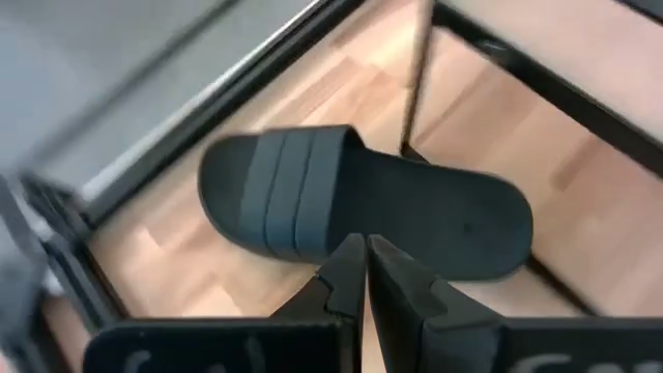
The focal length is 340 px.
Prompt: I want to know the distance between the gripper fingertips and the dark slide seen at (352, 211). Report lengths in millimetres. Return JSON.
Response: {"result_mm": 122}

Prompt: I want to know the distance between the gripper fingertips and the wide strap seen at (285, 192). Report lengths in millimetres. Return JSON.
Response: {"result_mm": 112}

